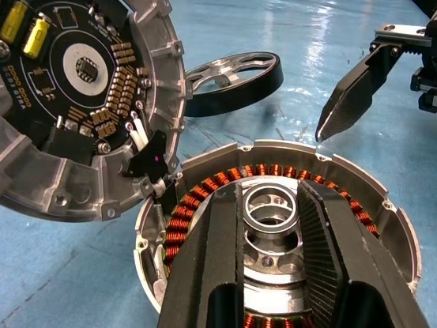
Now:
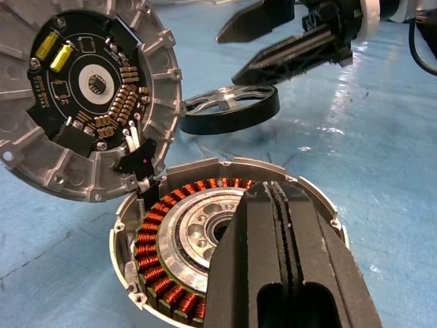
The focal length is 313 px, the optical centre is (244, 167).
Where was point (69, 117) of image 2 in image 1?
[59, 116]
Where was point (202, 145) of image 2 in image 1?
[204, 128]
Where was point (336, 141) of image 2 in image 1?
hidden
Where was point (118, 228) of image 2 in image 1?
[141, 246]
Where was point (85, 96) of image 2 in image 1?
[75, 87]
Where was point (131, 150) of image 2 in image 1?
[140, 148]
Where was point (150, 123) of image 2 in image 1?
[156, 111]
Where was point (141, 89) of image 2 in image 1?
[139, 71]
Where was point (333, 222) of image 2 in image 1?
[385, 204]
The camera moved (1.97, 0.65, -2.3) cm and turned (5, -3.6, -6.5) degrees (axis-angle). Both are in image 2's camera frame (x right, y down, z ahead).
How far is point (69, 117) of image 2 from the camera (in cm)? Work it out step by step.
Same point in image 1: (59, 116)
Lens distortion: small
With the camera's turn undone = (59, 116) rotated by (-5, 3.6, 6.5) degrees = (92, 126)
Disparity in x = 92 - 69 = 23 px
Pixels from centre = 92 - 244 = -152 px
Depth = (focal length * move right - pixels from centre * move ahead) / disparity = (313 * 1.97 - (-152) * (-2.3)) / 23 = (616.61 - 349.6) / 23 = 267.01 / 23 = 11.6 cm
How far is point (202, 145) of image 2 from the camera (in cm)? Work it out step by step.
Same point in image 1: (204, 128)
Lens distortion: small
With the camera's turn undone = (204, 128) rotated by (-5, 3.6, 6.5) degrees = (227, 152)
Disparity in x = 227 - 202 = 25 px
Pixels from centre = 227 - 244 = -17 px
Depth = (focal length * move right - pixels from centre * move ahead) / disparity = (313 * 1.97 - (-17) * (-2.3)) / 25 = (616.61 - 39.1) / 25 = 577.51 / 25 = 23.1 cm
